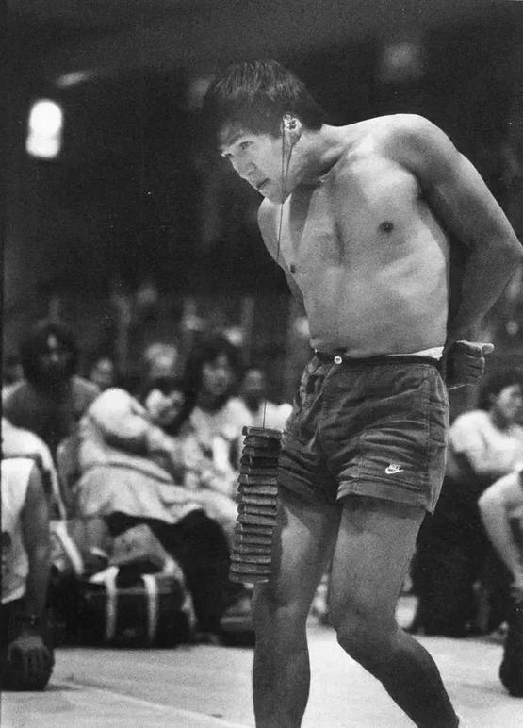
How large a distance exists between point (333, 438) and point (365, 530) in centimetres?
20

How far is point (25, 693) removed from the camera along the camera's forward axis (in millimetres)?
5575

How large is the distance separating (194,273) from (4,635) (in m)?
1.17

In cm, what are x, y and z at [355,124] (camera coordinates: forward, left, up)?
(438, -19, 49)

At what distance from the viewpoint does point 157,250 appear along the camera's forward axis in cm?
518

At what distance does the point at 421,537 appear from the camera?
498cm

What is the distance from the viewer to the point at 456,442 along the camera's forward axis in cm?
525

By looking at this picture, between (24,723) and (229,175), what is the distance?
1.47 meters

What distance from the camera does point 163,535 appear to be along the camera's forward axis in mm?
5684

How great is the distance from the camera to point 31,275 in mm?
5444

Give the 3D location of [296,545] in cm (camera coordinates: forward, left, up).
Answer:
(426, -7, -36)

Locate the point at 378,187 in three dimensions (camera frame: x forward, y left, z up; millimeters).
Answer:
(4185, -227, 344)

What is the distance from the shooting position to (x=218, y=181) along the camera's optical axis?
498 cm

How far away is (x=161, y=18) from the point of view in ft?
16.8

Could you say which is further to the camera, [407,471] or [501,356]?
[501,356]

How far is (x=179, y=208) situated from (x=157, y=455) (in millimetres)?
846

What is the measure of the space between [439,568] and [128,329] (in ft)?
3.24

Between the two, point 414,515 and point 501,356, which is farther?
point 501,356

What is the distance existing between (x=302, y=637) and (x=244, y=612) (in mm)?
1224

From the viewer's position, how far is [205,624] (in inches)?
217
